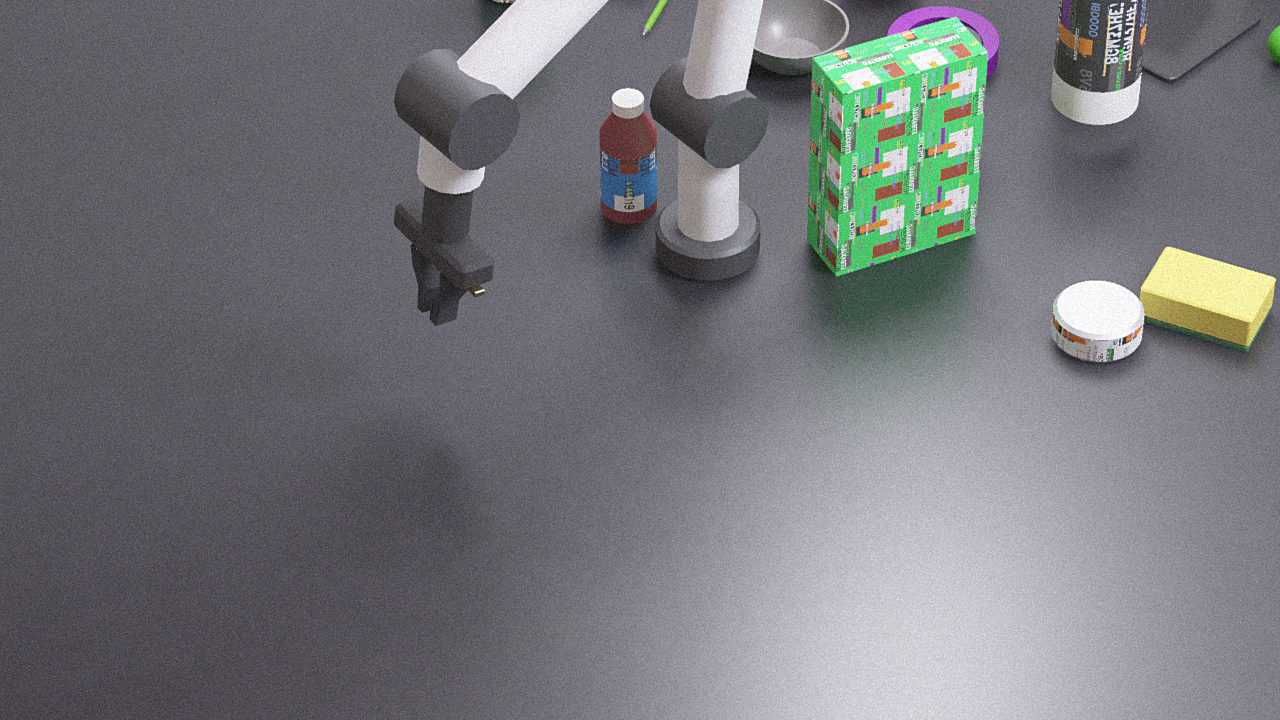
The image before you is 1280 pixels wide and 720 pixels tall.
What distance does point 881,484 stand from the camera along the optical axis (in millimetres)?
3411

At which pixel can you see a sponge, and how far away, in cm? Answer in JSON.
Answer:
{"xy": [1207, 298], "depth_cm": 354.3}

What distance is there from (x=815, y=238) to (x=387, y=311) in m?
0.42

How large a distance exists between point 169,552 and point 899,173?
2.563 ft

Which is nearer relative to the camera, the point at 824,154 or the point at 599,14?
the point at 824,154

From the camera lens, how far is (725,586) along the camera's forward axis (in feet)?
10.87

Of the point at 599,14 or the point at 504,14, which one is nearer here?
the point at 504,14

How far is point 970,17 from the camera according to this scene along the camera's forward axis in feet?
12.82

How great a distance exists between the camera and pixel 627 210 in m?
3.68

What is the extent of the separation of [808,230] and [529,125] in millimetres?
332

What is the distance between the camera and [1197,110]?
3826 millimetres

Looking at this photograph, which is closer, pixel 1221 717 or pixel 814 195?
pixel 1221 717

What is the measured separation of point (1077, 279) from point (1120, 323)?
4.53 inches

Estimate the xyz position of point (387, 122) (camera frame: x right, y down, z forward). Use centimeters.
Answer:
(-25.4, -23.9, 381.7)

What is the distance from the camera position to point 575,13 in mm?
3316

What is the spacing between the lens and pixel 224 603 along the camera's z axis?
3.30 meters

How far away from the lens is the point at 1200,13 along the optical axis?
3937 mm

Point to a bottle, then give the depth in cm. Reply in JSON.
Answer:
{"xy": [628, 160], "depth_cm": 364.2}

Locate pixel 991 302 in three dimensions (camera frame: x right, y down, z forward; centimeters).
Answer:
(33.4, -5.5, 360.1)
